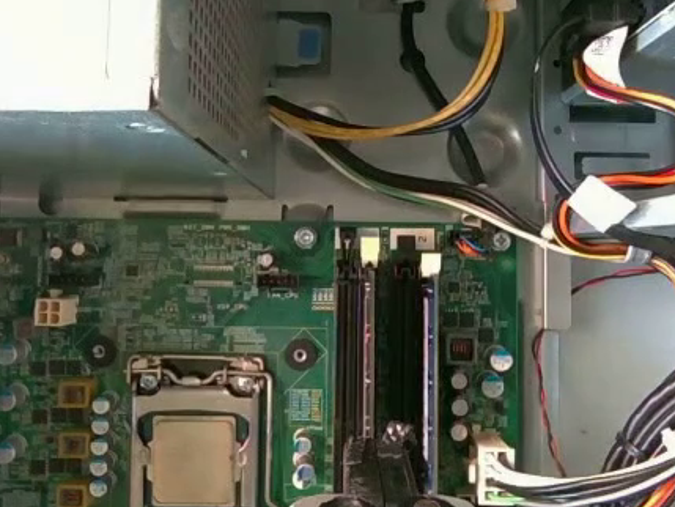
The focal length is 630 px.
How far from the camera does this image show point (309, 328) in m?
0.23

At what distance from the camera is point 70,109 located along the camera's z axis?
0.09 metres

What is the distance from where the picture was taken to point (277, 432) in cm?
23.5

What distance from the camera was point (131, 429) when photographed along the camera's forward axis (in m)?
0.23

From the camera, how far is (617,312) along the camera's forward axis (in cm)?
24.7

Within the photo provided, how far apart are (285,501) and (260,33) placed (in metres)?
0.17

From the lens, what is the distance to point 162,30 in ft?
0.31

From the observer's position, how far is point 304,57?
0.24 m

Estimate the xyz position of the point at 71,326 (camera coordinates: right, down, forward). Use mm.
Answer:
(-101, 28, 237)

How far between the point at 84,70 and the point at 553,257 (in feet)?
0.63

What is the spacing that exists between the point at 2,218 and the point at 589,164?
227mm

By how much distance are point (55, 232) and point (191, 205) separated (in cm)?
5.2

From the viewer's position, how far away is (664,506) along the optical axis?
0.18 metres

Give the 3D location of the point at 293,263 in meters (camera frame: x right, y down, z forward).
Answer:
(-0.017, 0.004, 0.236)

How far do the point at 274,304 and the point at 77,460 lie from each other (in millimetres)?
92

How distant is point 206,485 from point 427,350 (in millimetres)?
95

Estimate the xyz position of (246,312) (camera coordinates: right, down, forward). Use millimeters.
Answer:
(-34, 22, 236)

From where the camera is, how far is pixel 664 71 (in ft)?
0.63
